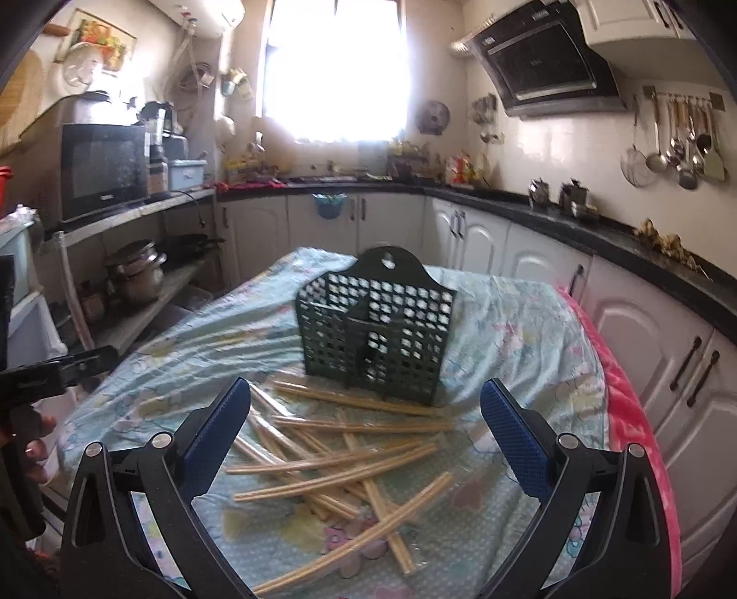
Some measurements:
### Note to self: check how much farther the holder at [376, 334] is from the camera than point [524, 437]. [cm] Just the number.
22.8

### whats closer to the camera point [397, 424] or point [399, 105]
point [397, 424]

### Estimate, in the real 3D scene, the distance from point [297, 492] to the holder at [376, 334]. [cm] Just the number.
17.8

### From the camera, how far is point [232, 170]? [cm] Just the number.
172.8

### Please determine whether point [429, 90] is closer to the camera than point [297, 492].
No.

